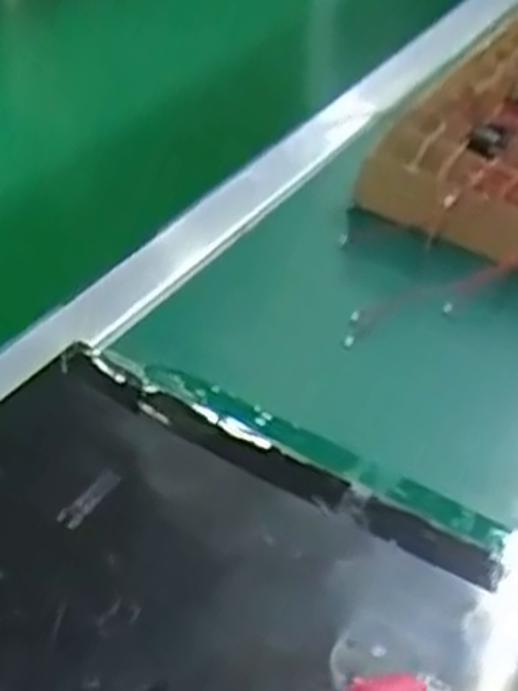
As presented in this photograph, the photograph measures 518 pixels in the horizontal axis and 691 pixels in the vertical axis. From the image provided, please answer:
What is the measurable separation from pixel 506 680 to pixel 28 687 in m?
0.228

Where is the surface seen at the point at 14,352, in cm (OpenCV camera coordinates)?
(-15.3, 0.4, 64.4)

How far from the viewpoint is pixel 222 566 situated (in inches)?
20.86

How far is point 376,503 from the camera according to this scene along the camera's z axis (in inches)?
22.81

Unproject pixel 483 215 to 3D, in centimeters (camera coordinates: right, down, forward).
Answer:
(15.6, -8.8, 78.4)

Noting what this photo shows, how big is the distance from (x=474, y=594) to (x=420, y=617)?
3.7 centimetres

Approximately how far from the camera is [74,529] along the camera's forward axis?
0.534 metres

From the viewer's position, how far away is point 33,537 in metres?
0.524

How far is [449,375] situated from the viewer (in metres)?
0.712

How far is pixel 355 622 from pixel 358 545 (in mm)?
54

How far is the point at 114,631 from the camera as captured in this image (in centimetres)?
48.0

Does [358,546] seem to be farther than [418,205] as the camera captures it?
No

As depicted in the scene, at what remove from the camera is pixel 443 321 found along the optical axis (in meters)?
0.734

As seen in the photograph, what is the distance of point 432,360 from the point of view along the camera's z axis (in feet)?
2.364

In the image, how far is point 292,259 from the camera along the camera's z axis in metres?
0.786

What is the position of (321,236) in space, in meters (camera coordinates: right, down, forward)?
(0.044, -0.077, 0.801)

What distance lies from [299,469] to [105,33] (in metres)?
1.236

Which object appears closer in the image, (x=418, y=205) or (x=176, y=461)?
(x=176, y=461)

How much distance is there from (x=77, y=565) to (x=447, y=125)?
0.491m

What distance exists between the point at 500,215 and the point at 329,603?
357mm
